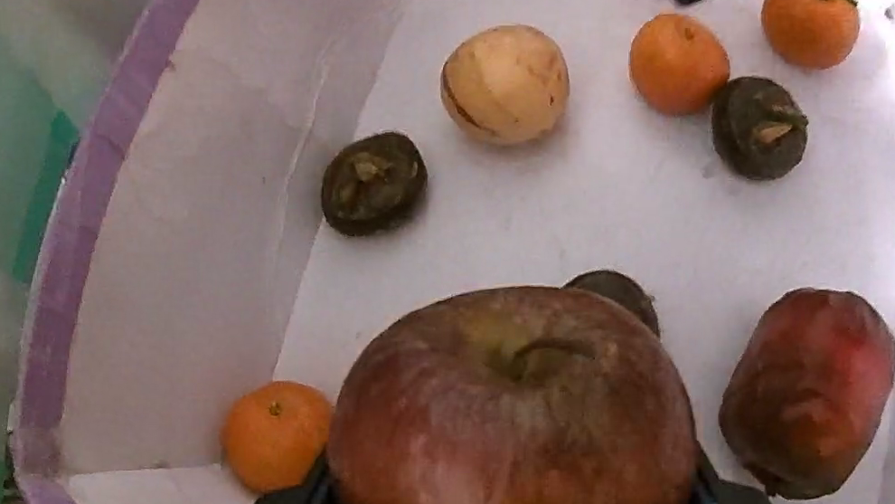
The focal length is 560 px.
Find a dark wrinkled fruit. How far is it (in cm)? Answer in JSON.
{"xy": [372, 190], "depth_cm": 19.5}
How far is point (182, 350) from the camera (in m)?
0.146
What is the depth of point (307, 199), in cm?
20.5
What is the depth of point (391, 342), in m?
0.091
